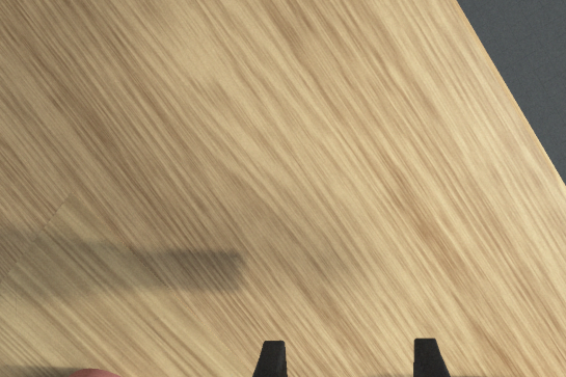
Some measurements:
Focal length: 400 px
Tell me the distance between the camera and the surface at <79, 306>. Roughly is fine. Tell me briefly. 28 centimeters from the camera.
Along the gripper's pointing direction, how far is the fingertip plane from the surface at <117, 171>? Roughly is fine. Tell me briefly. Approximately 9 centimeters.
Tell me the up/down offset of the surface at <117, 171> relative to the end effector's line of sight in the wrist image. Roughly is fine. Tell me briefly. Around 5 centimeters up, I think.
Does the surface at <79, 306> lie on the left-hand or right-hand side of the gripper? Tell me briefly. Left for the surface at <79, 306>.
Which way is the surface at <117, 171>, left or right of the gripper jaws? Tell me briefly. Should be left.
